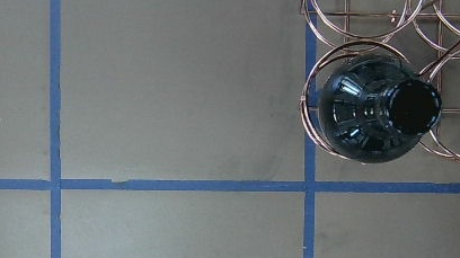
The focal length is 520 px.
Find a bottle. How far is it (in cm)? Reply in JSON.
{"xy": [376, 109], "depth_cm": 26.0}
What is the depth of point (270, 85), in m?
0.49
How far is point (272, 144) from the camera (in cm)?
49.6
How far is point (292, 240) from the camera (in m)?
0.50
